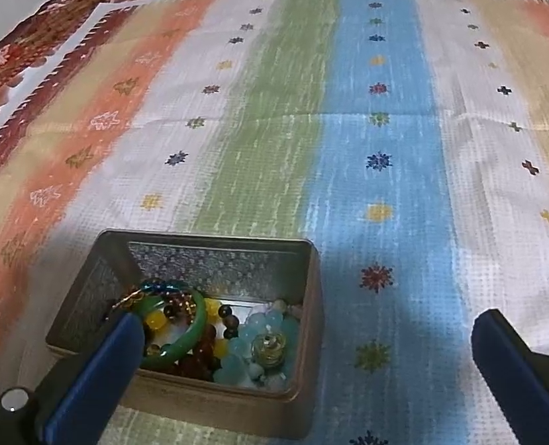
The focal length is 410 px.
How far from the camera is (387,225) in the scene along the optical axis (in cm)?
29.9

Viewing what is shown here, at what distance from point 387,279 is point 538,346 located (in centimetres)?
11.6

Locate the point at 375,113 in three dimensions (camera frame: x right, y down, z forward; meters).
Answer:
(0.100, -0.109, 0.386)

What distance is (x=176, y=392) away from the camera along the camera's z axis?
18.4 cm

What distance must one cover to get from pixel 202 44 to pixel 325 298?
434 millimetres

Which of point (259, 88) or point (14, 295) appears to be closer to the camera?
point (14, 295)

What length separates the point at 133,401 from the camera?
8.55 inches

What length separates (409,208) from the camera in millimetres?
305

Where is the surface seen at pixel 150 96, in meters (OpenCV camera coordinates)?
(-0.157, -0.155, 0.476)

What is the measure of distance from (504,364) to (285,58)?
471 millimetres

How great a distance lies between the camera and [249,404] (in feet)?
0.566

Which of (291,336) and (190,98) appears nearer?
(291,336)

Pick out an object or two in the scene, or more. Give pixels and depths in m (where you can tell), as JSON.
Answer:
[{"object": "green bangle", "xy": [184, 336]}, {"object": "striped cloth", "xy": [508, 145], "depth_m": 0.331}, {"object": "open metal tin", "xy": [244, 250], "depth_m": 0.238}]

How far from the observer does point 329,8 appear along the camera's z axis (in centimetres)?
56.4

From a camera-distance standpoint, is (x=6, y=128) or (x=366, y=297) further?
(x=6, y=128)

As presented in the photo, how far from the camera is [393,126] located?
0.371m

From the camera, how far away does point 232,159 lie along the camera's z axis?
0.376 metres

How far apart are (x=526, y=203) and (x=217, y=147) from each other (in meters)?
0.286
